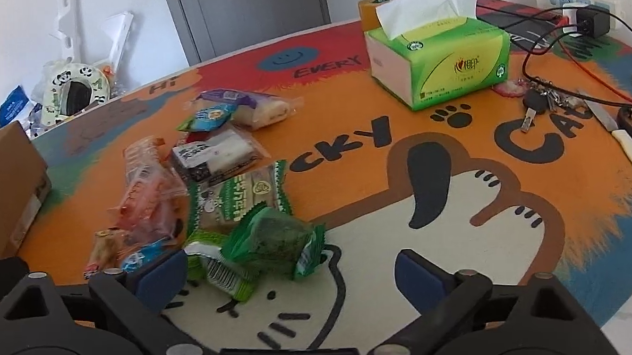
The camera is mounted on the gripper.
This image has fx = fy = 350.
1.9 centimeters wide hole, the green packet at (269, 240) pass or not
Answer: No
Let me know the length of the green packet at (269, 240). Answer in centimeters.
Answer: 5.3 centimeters
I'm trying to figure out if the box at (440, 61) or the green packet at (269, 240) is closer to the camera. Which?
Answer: The green packet
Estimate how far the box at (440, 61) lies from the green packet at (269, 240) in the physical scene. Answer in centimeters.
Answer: 22.7 centimeters
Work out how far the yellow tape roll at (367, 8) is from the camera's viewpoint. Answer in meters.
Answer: 0.524 meters
